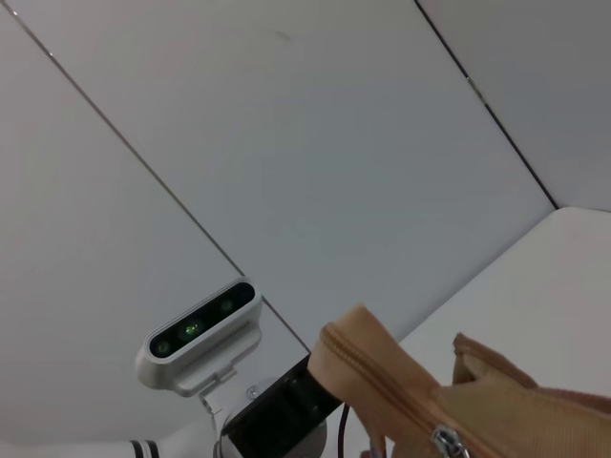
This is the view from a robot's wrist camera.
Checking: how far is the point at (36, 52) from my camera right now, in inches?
Close to 26.3 inches.
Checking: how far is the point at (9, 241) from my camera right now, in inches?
Close to 27.5 inches.
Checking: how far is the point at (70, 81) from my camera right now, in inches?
Close to 26.9 inches.
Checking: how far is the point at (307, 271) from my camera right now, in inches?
Close to 30.7 inches.
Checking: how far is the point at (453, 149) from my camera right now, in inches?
Close to 31.1 inches.
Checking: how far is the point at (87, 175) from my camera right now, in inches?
Close to 27.7 inches.
